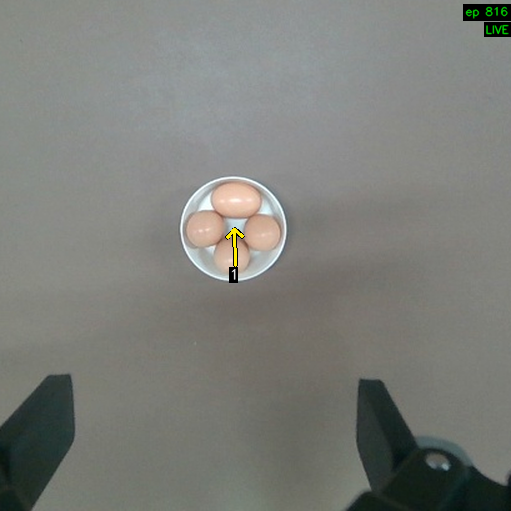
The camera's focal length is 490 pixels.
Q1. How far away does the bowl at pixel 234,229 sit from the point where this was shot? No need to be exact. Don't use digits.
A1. fifty-eight centimetres

